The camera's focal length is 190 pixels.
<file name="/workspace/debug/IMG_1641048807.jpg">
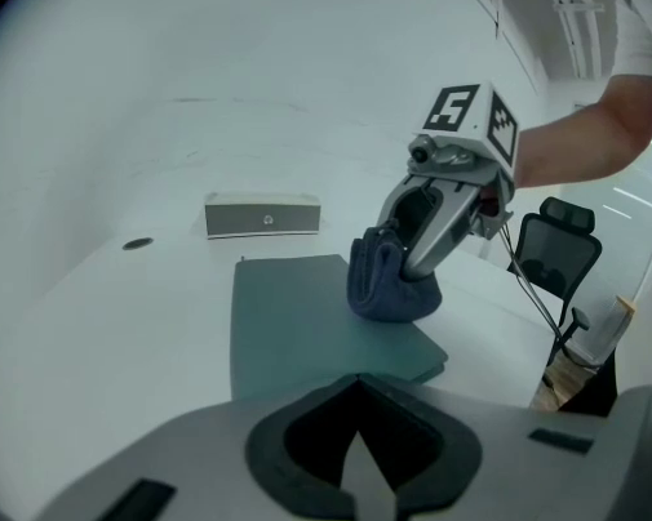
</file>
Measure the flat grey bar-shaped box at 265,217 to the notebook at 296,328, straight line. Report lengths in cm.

Roughly 30.3 centimeters.

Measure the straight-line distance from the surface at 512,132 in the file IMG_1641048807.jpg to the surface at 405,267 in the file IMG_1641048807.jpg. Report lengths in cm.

Roughly 16.0 centimeters.

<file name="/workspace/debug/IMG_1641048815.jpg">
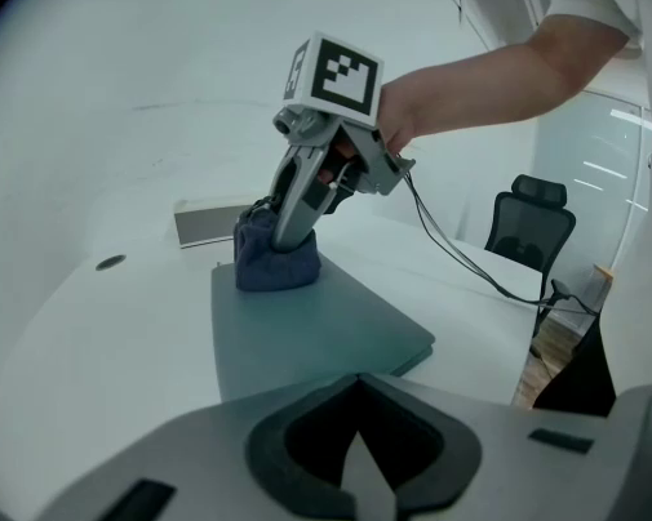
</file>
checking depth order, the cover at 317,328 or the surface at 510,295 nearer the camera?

The cover at 317,328.

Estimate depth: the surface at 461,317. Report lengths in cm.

Roughly 16.7 centimeters.

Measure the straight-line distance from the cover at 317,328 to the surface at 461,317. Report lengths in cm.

Roughly 15.0 centimeters.

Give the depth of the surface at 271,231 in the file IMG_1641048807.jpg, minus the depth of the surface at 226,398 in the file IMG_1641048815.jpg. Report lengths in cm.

30.0 centimeters.

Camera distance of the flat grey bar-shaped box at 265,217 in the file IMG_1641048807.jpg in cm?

Roughly 39.4 centimeters.

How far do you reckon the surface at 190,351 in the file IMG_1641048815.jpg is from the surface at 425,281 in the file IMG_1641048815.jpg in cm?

Roughly 26.9 centimeters.

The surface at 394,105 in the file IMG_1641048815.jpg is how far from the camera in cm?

Roughly 15.3 centimeters.

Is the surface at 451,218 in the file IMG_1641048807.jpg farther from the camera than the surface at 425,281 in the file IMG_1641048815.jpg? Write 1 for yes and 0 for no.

0

